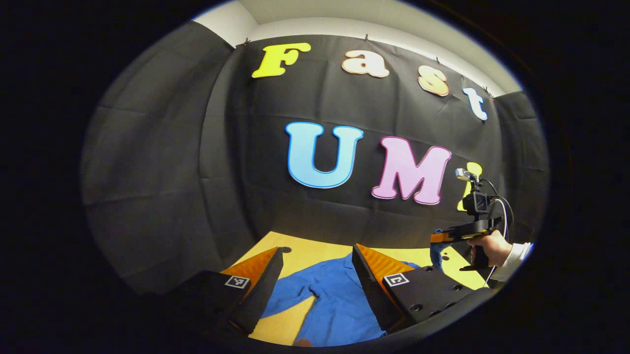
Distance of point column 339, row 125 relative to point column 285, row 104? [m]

0.279 m

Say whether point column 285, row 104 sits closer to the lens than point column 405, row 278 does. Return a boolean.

false

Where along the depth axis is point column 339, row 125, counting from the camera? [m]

0.636 m

